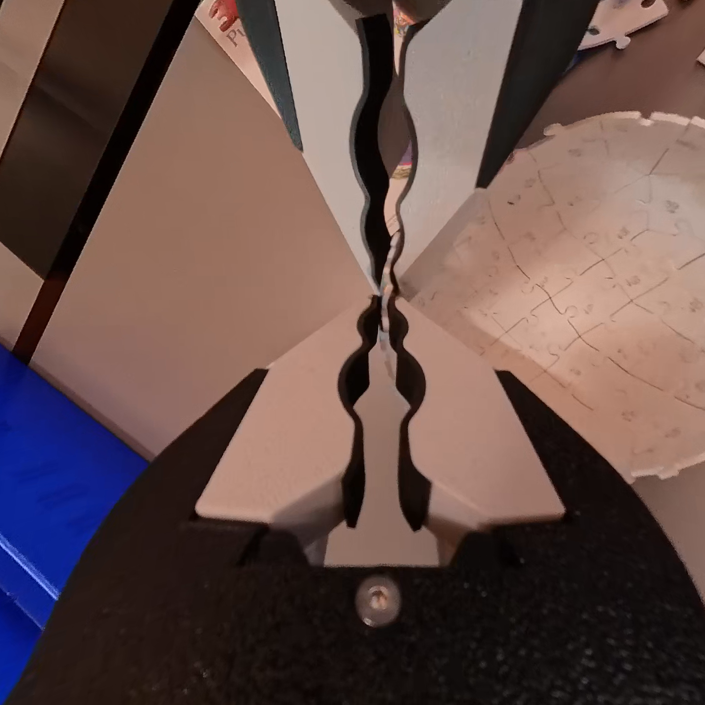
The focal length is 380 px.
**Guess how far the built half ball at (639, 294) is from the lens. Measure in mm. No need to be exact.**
158

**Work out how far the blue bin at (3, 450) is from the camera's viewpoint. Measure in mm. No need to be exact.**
242

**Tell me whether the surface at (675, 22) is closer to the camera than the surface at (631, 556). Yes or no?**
no

